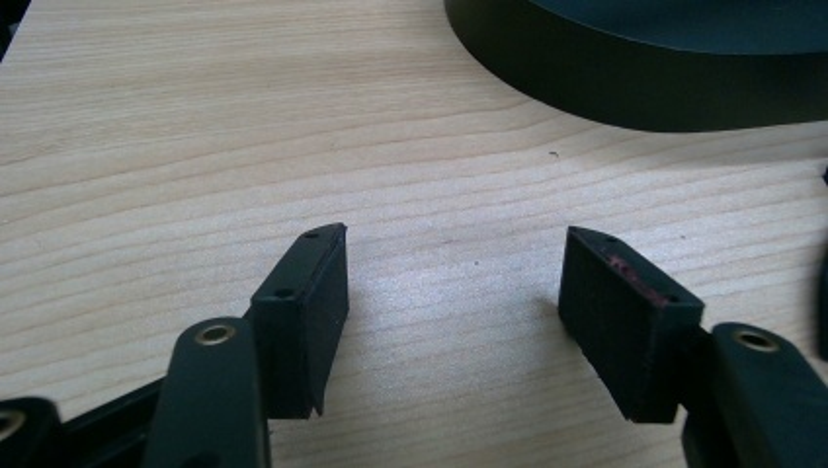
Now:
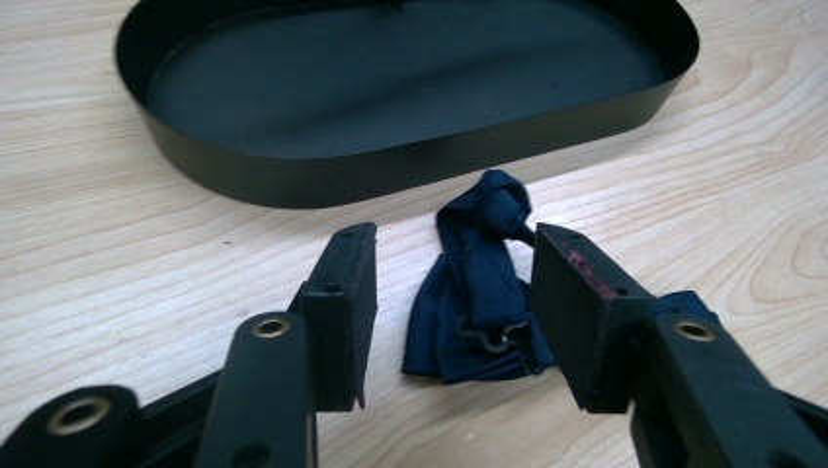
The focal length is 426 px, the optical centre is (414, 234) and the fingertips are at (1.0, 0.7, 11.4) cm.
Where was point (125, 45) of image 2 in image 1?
out of view
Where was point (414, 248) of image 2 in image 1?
[799, 199]
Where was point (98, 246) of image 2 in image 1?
[412, 135]
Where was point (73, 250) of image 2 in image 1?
[387, 135]
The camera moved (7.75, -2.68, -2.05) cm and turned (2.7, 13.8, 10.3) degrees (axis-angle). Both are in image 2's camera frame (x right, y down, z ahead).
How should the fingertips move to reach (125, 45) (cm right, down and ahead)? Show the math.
In image 1: out of view, so can't triangulate
Depth ≈ 17.9 cm
Right of the camera ≈ -12.3 cm
Down from the camera ≈ -8.1 cm
Offset = (right, down, depth) - fingertips = (-12.3, -8.1, 17.9) - (1.0, 0.7, 11.4) = (-13.3, -8.8, 6.5) cm
Would closing now pinch that exact spot? no
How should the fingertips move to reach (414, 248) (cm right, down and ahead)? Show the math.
In image 1: (799, 199)
Lens distortion: small
With the camera's turn undone = (799, 199) rotated by (-2.7, -13.8, -10.3) degrees = (634, 174)
Parallax in x = 634 - 414 = 220 px
Pixels from centre = 634 - 414 = 220 px
Depth = (focal length × move right - pixels from centre × move ahead) / parallax = (426 × 7.75 - 220 × (-2.05)) / 220 = (3301.5 - (-451)) / 220 = 3752.5 / 220 = 17.1 cm
Right of the camera = (x - centre x) × depth / focal length = (414 - 414) × 17.1 / 426 = 0.0 cm
Down from the camera = (y - centre y) × depth / focal length = (248 - 234) × 17.1 / 426 = 0.6 cm
Offset = (right, down, depth) - fingertips = (0.0, 0.6, 17.1) - (1.0, 0.7, 11.4) = (-1.0, -0.1, 5.7) cm
Would closing now pinch that exact spot? no
